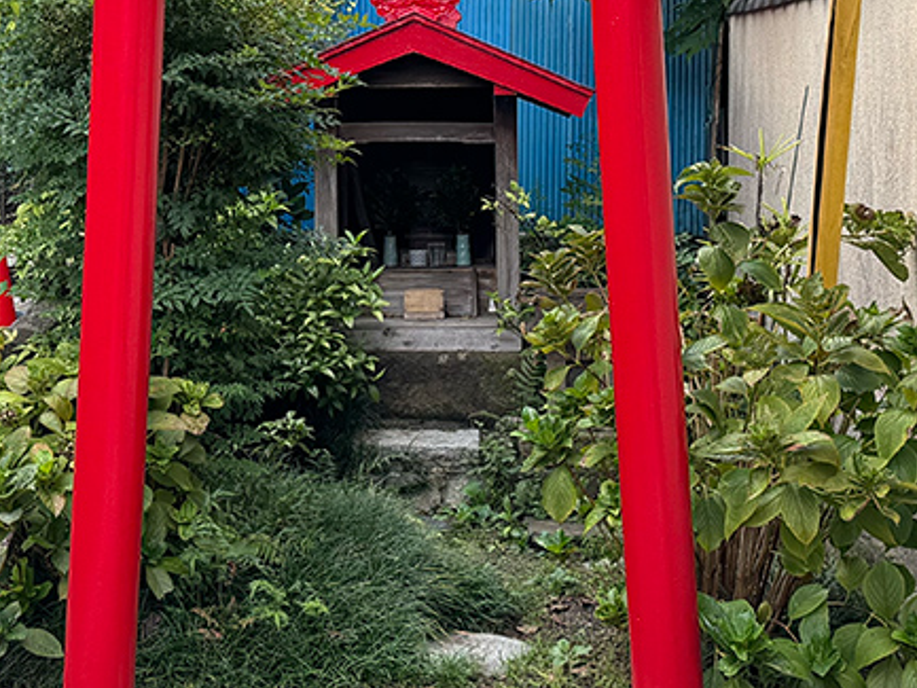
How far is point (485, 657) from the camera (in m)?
5.234
